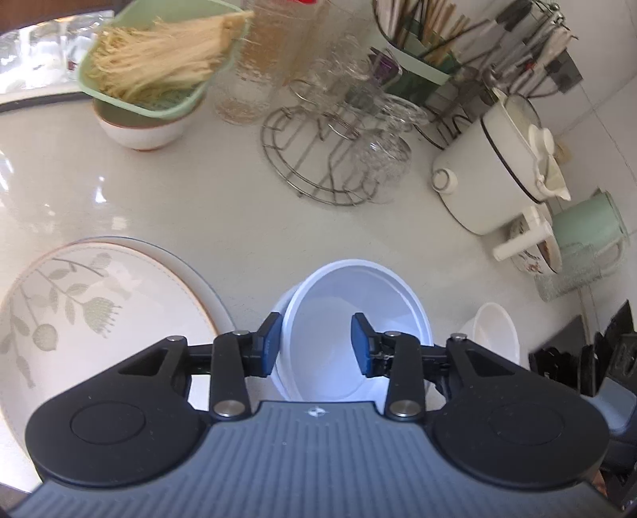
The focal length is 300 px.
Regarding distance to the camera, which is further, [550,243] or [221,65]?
[550,243]

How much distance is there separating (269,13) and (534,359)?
26.26 inches

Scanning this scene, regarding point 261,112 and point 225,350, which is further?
point 261,112

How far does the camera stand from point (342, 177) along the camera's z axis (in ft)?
1.211

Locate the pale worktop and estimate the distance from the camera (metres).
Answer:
[198,199], 0.276 metres

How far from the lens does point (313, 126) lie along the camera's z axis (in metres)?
0.386

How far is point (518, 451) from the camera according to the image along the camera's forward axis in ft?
0.127

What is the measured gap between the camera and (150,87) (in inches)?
7.62

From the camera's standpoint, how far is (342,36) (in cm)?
31.3

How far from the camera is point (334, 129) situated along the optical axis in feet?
1.321

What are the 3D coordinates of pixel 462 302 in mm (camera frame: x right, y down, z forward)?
(203, 73, 382)

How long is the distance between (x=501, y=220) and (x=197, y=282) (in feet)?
1.445

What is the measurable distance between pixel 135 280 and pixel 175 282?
0.035 meters

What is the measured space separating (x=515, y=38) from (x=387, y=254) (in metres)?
0.471

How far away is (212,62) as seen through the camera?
7.14 inches

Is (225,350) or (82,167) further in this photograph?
(82,167)

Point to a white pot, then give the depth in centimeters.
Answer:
[497,167], 35.3 centimeters

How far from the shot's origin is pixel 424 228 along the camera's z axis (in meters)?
0.406

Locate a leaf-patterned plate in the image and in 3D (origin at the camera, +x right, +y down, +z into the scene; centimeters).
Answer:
[92, 302], at (-16.9, 3.9, 17.4)

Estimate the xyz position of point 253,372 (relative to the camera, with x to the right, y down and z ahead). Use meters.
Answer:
(-0.023, 0.044, 0.099)
